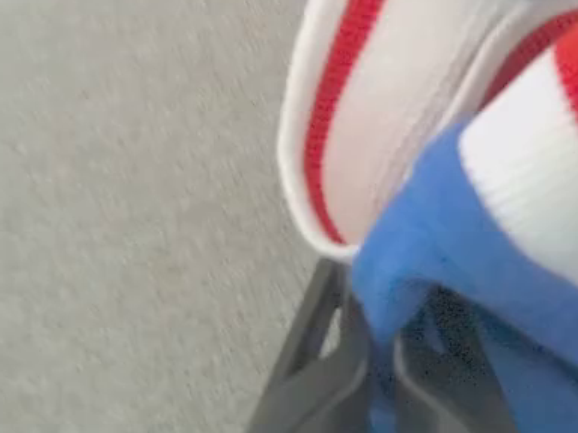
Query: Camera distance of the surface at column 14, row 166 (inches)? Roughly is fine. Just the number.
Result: 11
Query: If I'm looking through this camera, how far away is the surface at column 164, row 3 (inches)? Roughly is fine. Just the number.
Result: 12
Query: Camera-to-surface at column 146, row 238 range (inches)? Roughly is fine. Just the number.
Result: 10
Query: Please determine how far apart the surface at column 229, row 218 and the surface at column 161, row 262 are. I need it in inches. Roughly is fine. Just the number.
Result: 1
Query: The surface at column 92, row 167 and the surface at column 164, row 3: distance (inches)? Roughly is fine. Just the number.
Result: 3
